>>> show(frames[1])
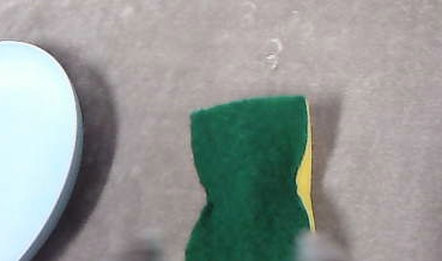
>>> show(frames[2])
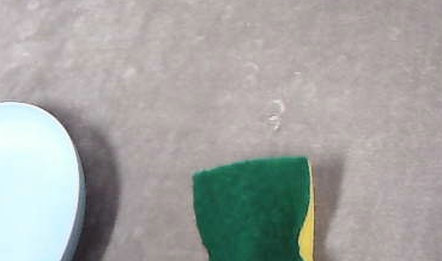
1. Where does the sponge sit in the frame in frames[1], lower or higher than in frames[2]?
higher
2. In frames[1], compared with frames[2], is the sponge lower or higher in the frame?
higher
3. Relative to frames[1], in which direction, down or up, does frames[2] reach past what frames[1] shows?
up
